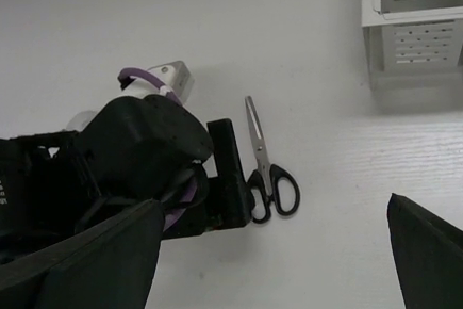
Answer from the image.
Query: Tell me which way, left or right, the TCP should go for the scissors @ (x=264, y=180).
Result: left
Query: How far forward of the tool tip is the scissors @ (x=264, y=180), along the tool axis? [inches] Digits only.
Result: 7.9
